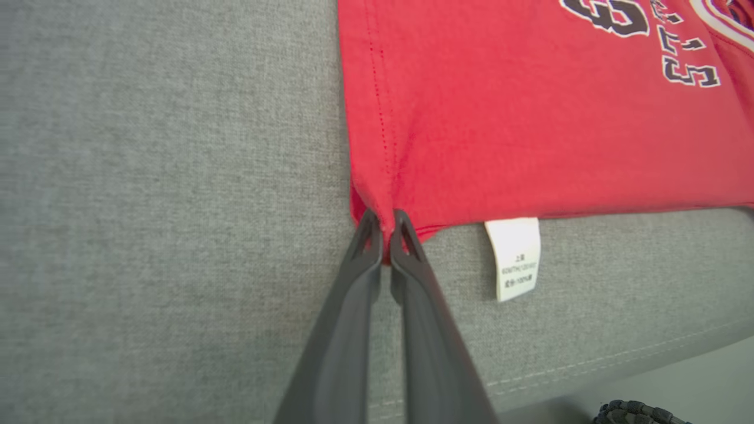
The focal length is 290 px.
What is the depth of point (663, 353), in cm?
13.2
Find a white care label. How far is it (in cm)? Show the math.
Position in the image: (513, 256)
Endpoints: (510, 219), (523, 293)
Apparent size = √((523 - 510)² + (293 - 219)²) = 75 px
Real size ≈ 3.0 cm
Depth = focal length · real size / apparent size = 290 · 3.0 / 75 = 11.6 cm
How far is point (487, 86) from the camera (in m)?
0.132
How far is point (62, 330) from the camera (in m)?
0.073
